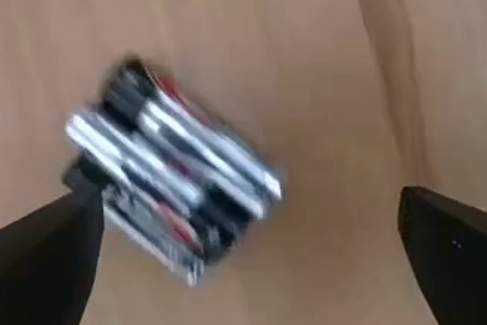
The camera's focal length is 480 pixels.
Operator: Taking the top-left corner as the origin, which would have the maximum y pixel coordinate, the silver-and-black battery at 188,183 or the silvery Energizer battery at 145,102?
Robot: the silver-and-black battery
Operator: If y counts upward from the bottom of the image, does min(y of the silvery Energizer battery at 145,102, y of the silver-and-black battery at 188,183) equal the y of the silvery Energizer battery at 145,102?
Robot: no
